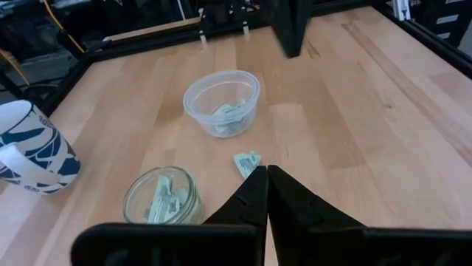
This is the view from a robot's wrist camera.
### How far into the scene is the mug located at (x=40, y=162), counting from the camera?
a. 279 millimetres b. 167 millimetres
a. 279 millimetres

### Quick check: width of the white plastic cup located at (x=230, y=87)?
a. 143 millimetres b. 97 millimetres
b. 97 millimetres

